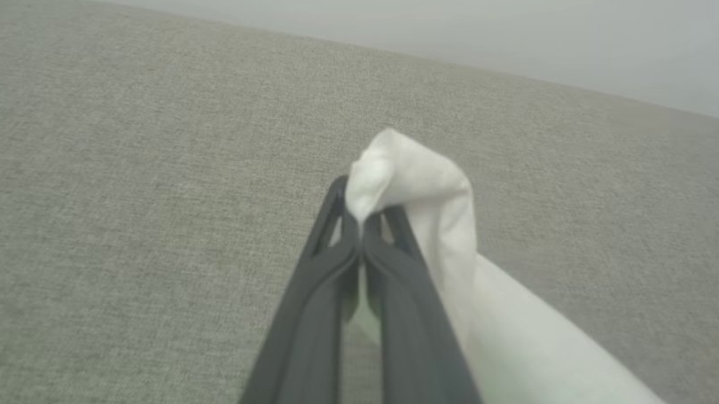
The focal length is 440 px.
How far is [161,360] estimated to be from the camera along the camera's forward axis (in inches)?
6.14

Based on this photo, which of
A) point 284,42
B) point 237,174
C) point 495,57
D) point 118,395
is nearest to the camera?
point 118,395

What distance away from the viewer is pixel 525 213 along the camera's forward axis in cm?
23.1

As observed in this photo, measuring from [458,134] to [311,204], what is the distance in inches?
4.54

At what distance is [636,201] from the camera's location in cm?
25.5

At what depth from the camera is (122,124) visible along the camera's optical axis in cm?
23.1

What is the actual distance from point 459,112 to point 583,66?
1.140ft

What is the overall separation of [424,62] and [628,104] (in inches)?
7.36

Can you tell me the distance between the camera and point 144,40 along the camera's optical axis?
0.998ft

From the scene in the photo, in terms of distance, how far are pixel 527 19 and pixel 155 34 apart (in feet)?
1.34

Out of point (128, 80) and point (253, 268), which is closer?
point (253, 268)

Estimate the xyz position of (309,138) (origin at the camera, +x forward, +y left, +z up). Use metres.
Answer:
(0.246, 0.029, 0.036)

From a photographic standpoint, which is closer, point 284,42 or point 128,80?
point 128,80

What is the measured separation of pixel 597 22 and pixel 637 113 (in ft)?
0.68

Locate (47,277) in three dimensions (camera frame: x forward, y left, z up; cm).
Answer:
(16.9, 11.7, -2.8)

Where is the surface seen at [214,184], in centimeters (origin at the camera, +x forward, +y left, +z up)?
(21.1, 7.0, 0.9)

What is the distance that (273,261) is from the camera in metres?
0.19

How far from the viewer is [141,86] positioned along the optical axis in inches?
10.21

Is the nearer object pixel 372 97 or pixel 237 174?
pixel 237 174

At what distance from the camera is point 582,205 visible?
0.795 feet

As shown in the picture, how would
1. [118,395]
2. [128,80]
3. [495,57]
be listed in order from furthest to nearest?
[495,57]
[128,80]
[118,395]

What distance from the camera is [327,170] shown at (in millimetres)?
230

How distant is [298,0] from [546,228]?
0.40 metres
